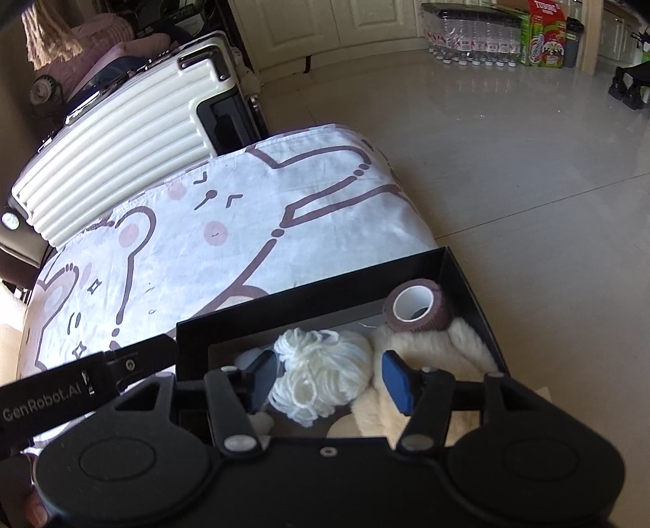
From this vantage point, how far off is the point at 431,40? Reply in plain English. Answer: In this image, the depth of the point at 431,40 is roughly 883 mm.
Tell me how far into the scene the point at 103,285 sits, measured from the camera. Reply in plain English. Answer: Seen from the camera, the point at 103,285 lies at a depth of 342 mm.
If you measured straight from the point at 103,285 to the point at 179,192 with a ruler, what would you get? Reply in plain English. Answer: The real-world distance between the point at 103,285 and the point at 179,192 is approximately 178 mm.
